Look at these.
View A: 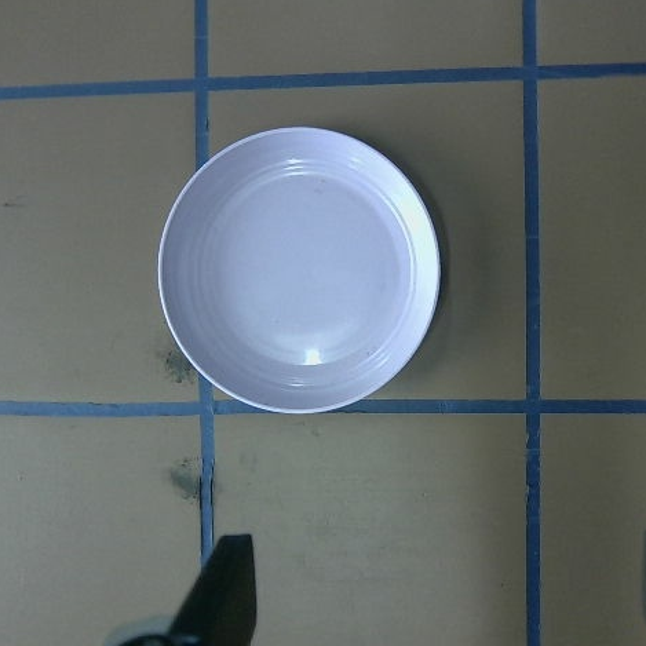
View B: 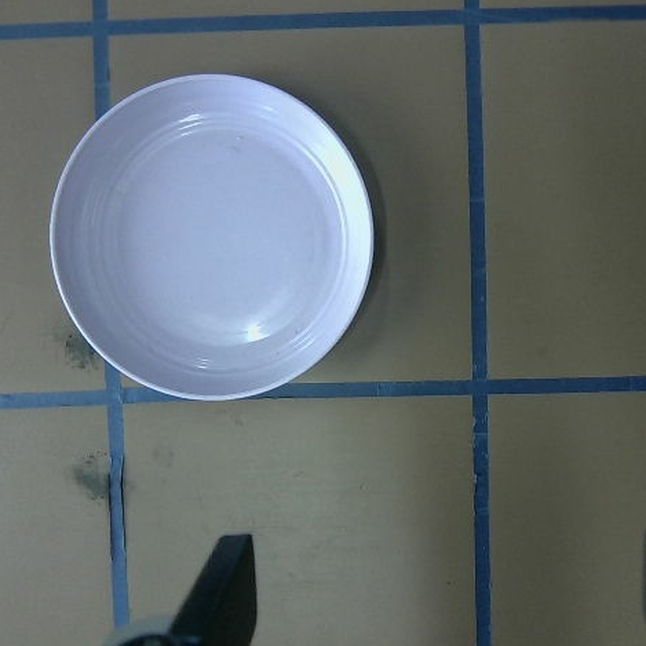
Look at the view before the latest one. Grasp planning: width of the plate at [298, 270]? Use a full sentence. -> The plate at [298, 270] measures 19.9 cm across.
